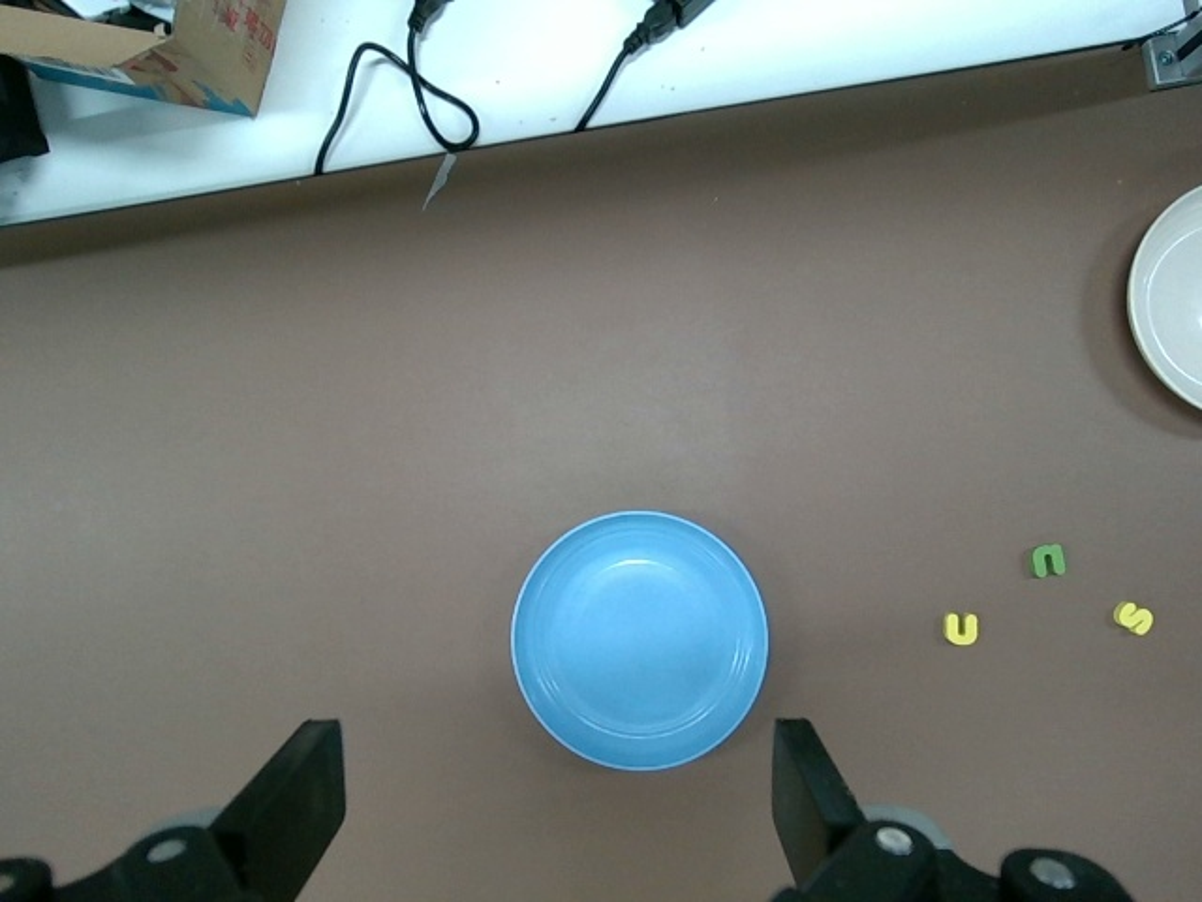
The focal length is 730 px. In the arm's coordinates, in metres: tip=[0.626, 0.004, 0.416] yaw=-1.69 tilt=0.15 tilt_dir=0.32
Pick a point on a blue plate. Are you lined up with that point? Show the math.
Blue plate: pixel (641, 624)
Where the gripper would land: (631, 563)
Error right in the image ≈ 0.007 m
Error up in the image ≈ -0.049 m
Image right, in the arm's axes = (cos(yaw), sin(yaw)) = (cos(-1.69), sin(-1.69)) = (-0.119, -0.993)
Image up, in the arm's axes = (-sin(yaw), cos(yaw)) = (0.993, -0.119)
Move = error right × image right + error up × image up = 0.007 × (-0.119, -0.993) + (-0.049) × (0.993, -0.119) = (-0.049, -0.001) m
New position = tip + move = (0.626, 0.004) + (-0.049, -0.001) = (0.577, 0.003) m
Length of the move = √((-0.049)² + (-0.001)²) = 0.049 m
Lined up (within 0.02 m)? 0.049 ≥ 0.02, so no
